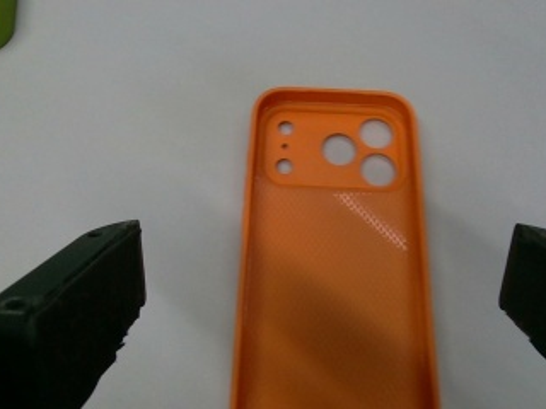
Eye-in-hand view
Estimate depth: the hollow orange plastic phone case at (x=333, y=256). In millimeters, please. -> 158 millimeters, roughly.
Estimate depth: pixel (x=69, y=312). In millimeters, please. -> 64 millimeters, roughly.
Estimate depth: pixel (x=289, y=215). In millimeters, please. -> 164 millimeters, roughly.
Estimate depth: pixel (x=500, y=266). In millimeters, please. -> 153 millimeters, roughly.
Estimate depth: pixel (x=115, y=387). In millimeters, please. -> 144 millimeters, roughly.
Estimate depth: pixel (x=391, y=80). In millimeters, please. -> 187 millimeters, roughly.
